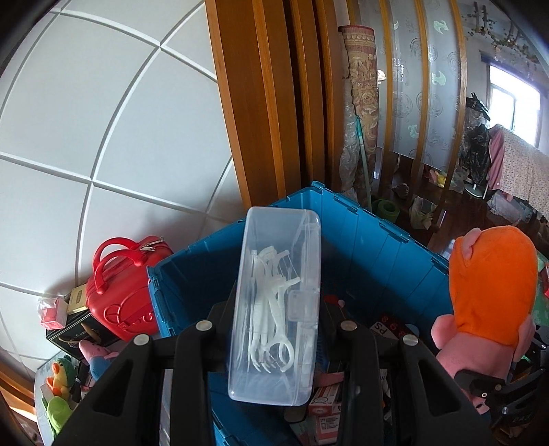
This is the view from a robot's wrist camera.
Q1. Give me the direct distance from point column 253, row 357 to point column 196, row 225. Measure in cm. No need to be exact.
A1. I get 71 cm.

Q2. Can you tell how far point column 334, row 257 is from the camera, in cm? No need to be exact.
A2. It's roughly 50 cm from the lens.

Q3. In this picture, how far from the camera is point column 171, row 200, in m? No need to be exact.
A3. Around 0.62 m.

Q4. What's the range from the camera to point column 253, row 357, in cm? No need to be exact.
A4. Maybe 7 cm.

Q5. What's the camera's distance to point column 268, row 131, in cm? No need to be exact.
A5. The camera is 61 cm from point column 268, row 131.

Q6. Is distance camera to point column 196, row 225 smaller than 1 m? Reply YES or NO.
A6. YES.

